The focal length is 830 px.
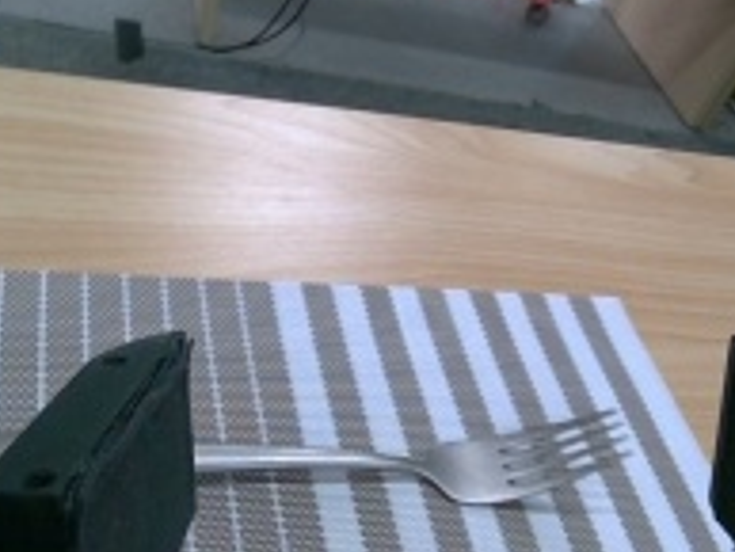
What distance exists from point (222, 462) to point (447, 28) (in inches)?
74.28

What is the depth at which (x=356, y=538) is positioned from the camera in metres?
0.235

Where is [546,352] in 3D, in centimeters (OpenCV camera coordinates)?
(6.9, 2.9, 31.4)

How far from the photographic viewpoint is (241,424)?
0.253 m

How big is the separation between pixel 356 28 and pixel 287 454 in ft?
5.710

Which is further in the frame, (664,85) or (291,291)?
(664,85)

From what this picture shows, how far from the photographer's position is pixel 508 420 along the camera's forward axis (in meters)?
0.284

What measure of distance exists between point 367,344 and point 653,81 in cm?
203.3

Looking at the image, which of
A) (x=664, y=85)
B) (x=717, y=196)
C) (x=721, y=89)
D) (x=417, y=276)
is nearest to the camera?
(x=417, y=276)

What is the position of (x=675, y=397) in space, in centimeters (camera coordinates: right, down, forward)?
(12.0, 4.8, 31.7)

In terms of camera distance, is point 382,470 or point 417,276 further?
point 417,276

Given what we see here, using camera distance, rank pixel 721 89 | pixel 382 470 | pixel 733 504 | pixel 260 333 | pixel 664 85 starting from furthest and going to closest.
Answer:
pixel 664 85
pixel 721 89
pixel 260 333
pixel 382 470
pixel 733 504

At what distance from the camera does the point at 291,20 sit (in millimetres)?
1827

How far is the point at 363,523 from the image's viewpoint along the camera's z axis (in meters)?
0.239

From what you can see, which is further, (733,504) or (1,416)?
(1,416)

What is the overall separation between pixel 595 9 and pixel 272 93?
3.798 feet

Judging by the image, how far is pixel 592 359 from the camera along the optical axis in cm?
31.8

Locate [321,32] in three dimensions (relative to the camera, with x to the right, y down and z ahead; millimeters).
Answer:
(-97, -521, 1829)

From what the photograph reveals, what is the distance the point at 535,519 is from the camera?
257mm

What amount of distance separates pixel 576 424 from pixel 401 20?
5.880ft

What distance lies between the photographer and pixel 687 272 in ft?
1.245

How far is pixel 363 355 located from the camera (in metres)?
0.286

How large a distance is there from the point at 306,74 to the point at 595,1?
1084 mm
